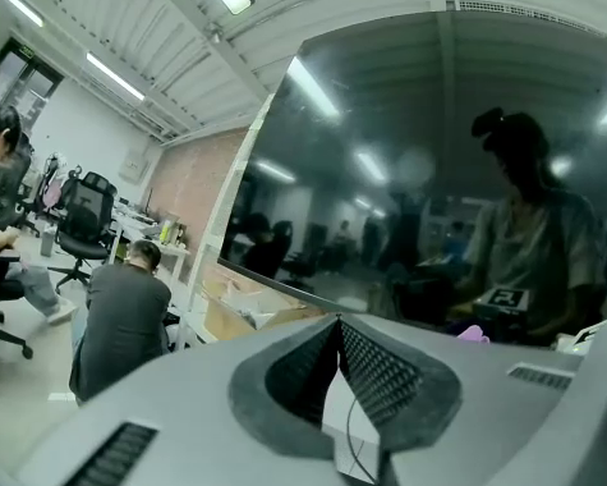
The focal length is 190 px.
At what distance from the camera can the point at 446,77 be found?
0.203m

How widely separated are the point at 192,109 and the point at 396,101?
13.207 ft

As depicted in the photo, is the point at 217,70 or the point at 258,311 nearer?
the point at 258,311

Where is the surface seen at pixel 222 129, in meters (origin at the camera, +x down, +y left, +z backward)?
(-1.695, 1.291, -2.612)

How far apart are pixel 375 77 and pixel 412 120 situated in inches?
5.82

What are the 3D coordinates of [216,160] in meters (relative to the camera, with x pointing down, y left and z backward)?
(-1.115, 1.242, -2.479)

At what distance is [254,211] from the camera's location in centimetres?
38.0

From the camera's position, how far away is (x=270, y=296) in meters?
0.898

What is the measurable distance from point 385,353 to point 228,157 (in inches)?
108.24

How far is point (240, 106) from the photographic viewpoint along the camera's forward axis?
243.3 cm

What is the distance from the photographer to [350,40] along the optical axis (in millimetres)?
334

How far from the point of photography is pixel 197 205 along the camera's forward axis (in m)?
2.426

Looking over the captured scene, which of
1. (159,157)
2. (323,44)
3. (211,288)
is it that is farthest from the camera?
(159,157)

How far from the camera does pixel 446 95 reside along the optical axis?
203 millimetres

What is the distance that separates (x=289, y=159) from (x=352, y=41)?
0.384m

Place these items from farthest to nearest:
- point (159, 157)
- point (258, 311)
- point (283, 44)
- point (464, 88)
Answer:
point (159, 157) > point (283, 44) > point (258, 311) > point (464, 88)

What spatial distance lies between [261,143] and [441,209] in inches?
15.46

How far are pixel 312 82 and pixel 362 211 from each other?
1.174 feet

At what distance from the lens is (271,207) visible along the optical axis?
358 mm

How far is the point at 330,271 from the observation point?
0.277 m

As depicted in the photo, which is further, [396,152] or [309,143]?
[309,143]

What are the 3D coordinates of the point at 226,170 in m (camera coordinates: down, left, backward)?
(-0.880, 0.980, -2.274)
